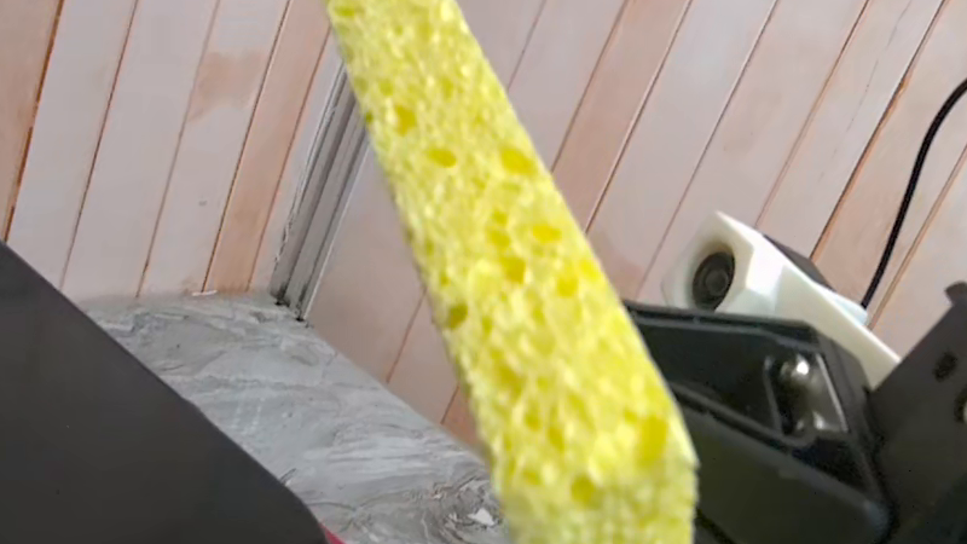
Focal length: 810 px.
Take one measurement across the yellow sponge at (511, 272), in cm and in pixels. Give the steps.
Real size: about 1.7 cm
Opposite edges: (429, 302), (587, 245)
Apparent size = sqrt((587 - 429)^2 + (302 - 245)^2) = 168 px
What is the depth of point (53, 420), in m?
0.186
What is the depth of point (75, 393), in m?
0.199
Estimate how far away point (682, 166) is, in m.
0.692
